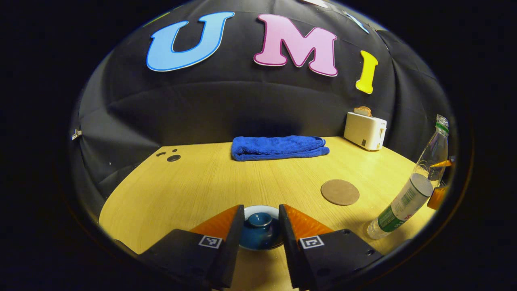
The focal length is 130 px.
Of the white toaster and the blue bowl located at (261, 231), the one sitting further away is the white toaster.
